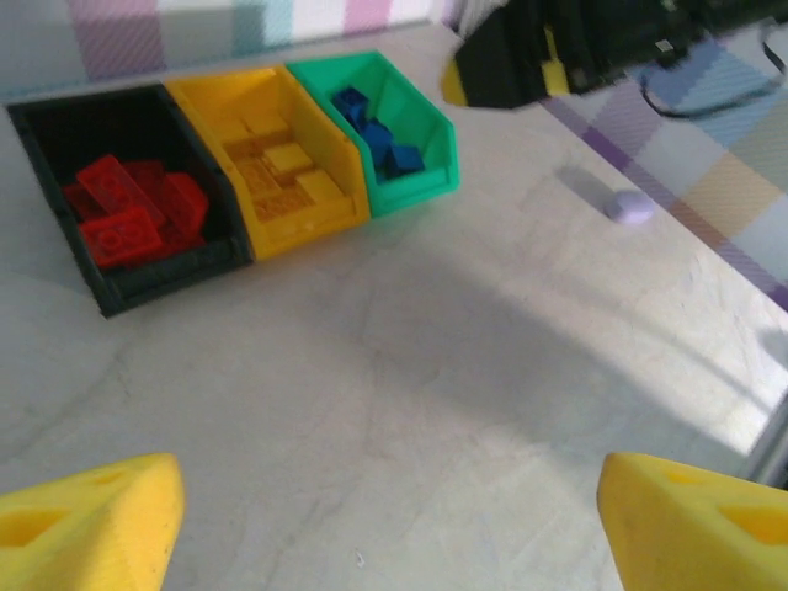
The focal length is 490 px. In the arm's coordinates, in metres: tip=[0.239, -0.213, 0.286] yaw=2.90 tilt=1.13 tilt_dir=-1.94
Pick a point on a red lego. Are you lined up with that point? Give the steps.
Red lego: pixel (105, 179)
Going straight down, the gripper lands: below the picture
Offset right in the picture ≈ -0.179 m
Offset up in the picture ≈ 0.281 m
Picture right, in the arm's axes = (cos(yaw), sin(yaw)) = (cos(2.90), sin(2.90)) = (-0.971, 0.239)
Picture up, in the arm's axes = (-sin(yaw), cos(yaw)) = (-0.239, -0.971)
Move = offset right × picture right + offset up × picture up = -0.179 × (-0.971, 0.239) + 0.281 × (-0.239, -0.971) = (0.107, -0.316) m
Target = tip + move = (0.239, -0.213) + (0.107, -0.316) = (0.346, -0.529) m
Distance to move = √(0.107² + (-0.316)²) = 0.334 m
Lined up (within 0.02 m)? 0.334 ≥ 0.02, so no
